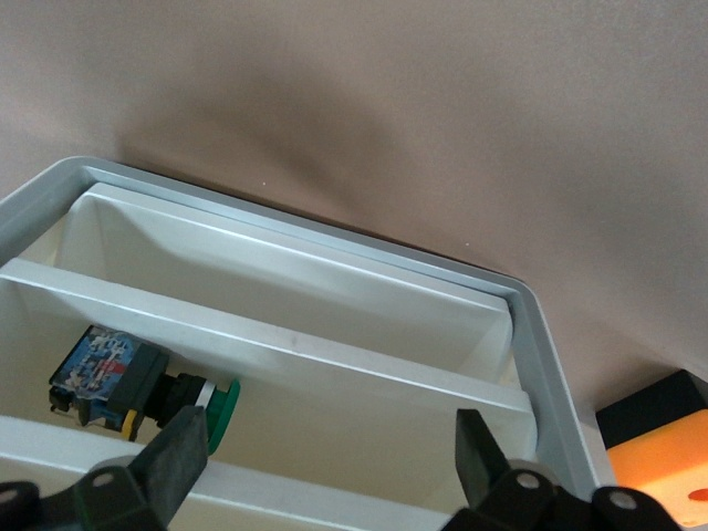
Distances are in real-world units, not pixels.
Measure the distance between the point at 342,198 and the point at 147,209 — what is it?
0.354 feet

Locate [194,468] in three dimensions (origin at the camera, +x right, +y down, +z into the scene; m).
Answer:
(-0.054, 0.065, 0.140)

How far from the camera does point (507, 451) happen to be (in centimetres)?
21.1

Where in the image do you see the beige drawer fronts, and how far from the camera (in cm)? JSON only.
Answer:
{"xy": [298, 337], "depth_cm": 19.7}

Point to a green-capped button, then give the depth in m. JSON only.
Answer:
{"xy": [144, 386], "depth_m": 0.194}

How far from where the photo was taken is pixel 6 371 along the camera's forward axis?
0.187 metres

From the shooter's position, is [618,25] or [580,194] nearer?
[618,25]

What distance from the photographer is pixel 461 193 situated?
0.773 ft

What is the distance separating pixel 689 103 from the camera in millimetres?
193

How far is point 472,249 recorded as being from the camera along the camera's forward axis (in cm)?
25.9

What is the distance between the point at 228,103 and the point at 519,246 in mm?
180

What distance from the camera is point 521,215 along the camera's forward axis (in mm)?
240

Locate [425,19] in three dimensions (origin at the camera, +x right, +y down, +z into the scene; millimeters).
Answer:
(30, -109, 185)

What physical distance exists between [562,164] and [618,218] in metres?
0.048

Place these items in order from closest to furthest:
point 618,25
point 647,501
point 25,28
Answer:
point 647,501
point 618,25
point 25,28

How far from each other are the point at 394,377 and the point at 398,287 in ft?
0.225

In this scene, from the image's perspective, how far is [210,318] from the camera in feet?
0.630

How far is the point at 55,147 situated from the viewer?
250mm

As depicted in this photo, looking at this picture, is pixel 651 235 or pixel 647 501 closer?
pixel 647 501
